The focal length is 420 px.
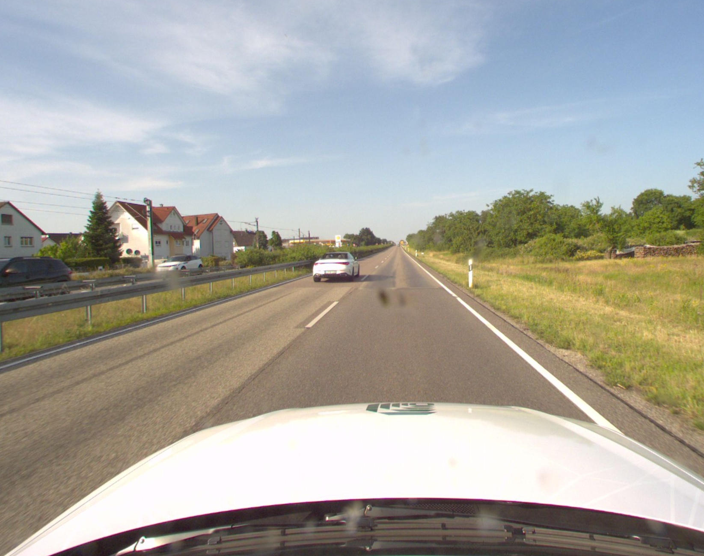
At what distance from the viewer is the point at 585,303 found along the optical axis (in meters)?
11.5

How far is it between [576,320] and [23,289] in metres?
13.9

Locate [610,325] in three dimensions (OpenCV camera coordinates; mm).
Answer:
(5088, 934, 7747)

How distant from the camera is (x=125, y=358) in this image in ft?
21.3

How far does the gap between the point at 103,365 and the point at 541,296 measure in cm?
1132

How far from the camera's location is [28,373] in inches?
235

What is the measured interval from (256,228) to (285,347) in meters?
67.1

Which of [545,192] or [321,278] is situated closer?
[321,278]

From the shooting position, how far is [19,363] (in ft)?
21.4

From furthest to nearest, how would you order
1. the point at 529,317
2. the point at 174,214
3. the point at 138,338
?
the point at 174,214, the point at 529,317, the point at 138,338

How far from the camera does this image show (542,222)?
195ft

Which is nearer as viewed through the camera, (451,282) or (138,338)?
(138,338)

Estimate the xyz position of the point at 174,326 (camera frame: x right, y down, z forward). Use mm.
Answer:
(-3652, 960, 9233)

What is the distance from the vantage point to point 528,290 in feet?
47.0

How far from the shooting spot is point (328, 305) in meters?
11.5

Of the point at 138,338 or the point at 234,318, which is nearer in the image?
the point at 138,338

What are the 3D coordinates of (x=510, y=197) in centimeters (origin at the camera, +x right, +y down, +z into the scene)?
(2586, -1277, 6409)

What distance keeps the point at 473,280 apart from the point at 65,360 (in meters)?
15.7

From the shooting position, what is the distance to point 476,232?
5658cm

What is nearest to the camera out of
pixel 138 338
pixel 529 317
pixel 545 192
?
pixel 138 338

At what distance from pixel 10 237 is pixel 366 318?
66111mm

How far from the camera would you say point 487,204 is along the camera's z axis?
67184 millimetres

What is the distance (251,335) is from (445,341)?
138 inches
